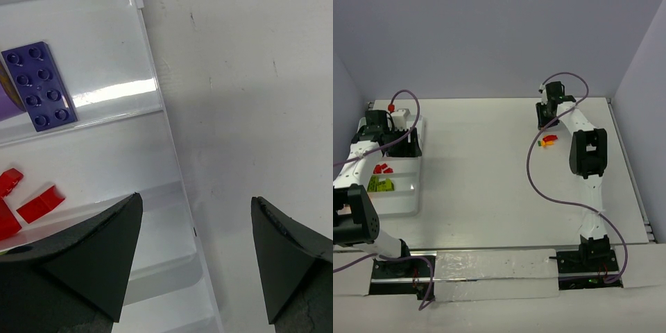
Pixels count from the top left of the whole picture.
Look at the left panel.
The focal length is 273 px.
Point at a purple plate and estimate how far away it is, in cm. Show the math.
Pixel: (39, 85)
Edges: (19, 94), (60, 77)
Span in the image = sqrt((60 - 19)^2 + (94 - 77)^2) = 44 px
Physical span: about 3.3 cm
Distance from the camera = focal length * physical span / span in the image = 273 * 3.3 / 44 = 20.5 cm
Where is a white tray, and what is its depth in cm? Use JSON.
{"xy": [167, 145], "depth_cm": 25.0}
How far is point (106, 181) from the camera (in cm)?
24.6
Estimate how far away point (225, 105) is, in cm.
25.5
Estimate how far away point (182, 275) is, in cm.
26.6
